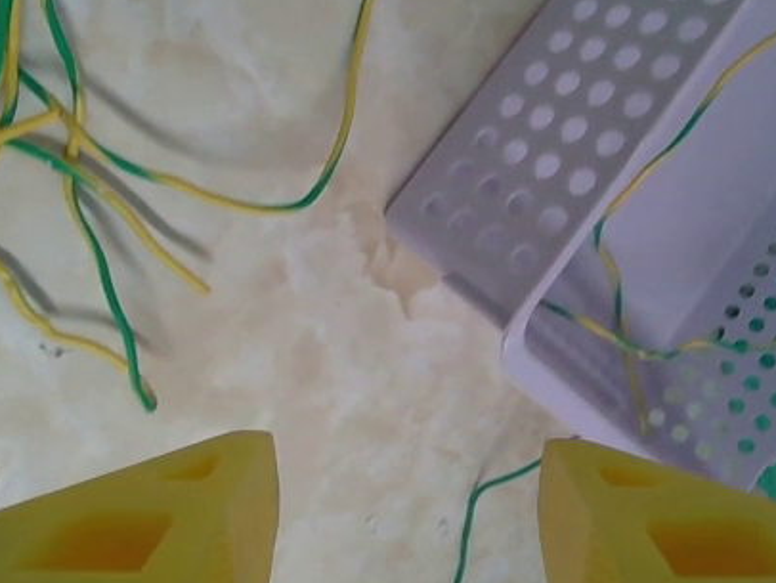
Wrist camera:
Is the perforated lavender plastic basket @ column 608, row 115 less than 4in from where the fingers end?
no

